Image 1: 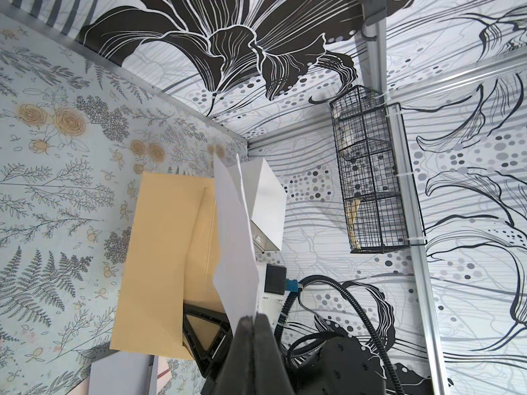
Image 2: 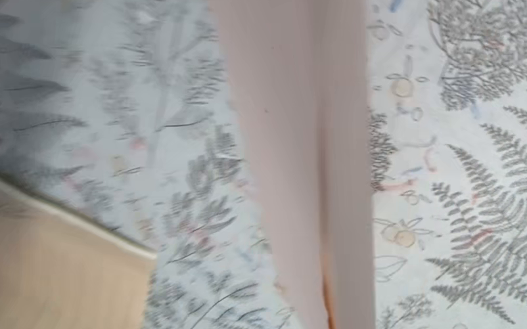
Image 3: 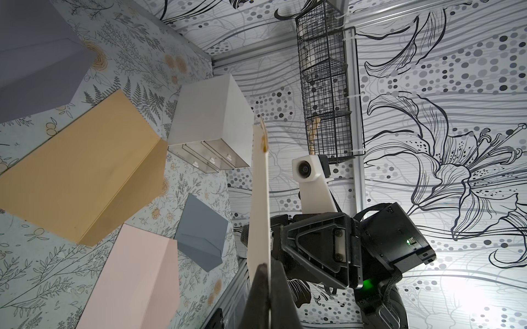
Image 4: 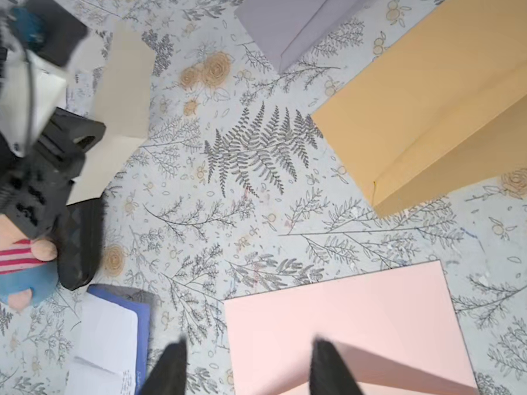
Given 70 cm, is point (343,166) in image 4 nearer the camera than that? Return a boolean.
true

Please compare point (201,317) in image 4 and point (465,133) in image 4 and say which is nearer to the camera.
point (465,133) in image 4

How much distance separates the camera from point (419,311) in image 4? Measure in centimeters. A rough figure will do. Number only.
36

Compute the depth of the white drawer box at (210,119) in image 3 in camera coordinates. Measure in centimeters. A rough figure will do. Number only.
41

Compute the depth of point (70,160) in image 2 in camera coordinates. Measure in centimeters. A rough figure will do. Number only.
30

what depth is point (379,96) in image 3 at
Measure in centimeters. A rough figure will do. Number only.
56

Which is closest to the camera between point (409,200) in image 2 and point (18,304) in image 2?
point (409,200) in image 2

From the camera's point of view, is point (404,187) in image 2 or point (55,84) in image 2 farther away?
point (55,84) in image 2

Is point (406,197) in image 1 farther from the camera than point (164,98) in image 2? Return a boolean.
true

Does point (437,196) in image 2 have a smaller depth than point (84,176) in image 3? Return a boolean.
true

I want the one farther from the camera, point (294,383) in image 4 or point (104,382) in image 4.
point (104,382) in image 4

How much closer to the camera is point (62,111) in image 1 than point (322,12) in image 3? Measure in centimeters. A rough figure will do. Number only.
16

